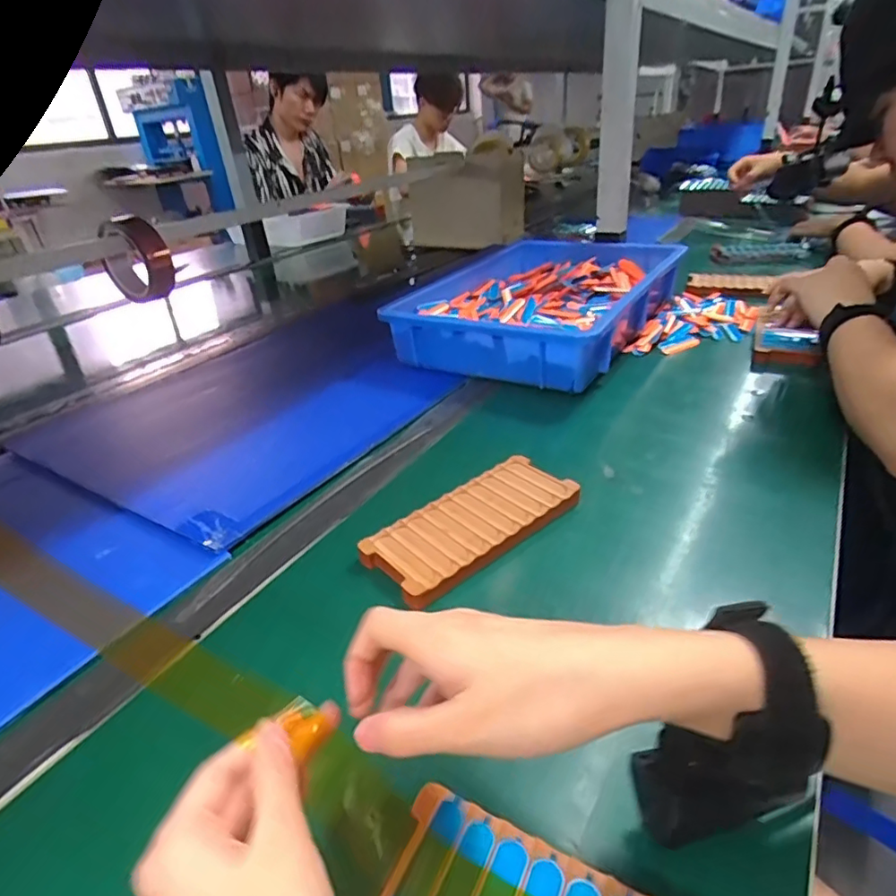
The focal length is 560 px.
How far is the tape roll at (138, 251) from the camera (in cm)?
69.5
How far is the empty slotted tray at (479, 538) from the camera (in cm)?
44.2
